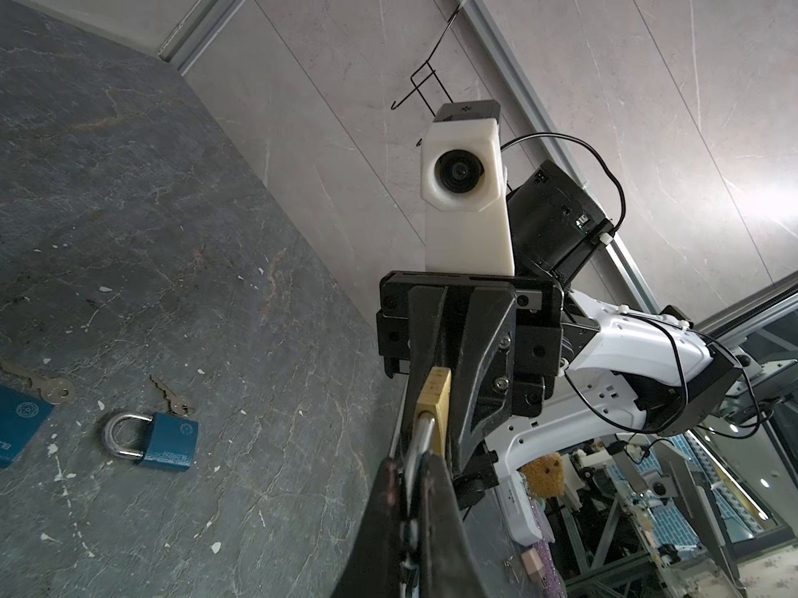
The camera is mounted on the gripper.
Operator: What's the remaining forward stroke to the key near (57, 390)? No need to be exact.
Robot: 0.12m.
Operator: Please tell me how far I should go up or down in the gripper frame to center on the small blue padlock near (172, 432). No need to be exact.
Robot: 0.13m down.
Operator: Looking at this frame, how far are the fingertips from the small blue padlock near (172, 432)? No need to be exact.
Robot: 0.27m.
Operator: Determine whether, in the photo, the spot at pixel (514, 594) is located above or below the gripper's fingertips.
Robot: Below.
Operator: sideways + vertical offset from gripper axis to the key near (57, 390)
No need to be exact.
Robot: 0.25m left / 0.08m down.
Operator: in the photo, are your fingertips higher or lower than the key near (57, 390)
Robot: Lower.
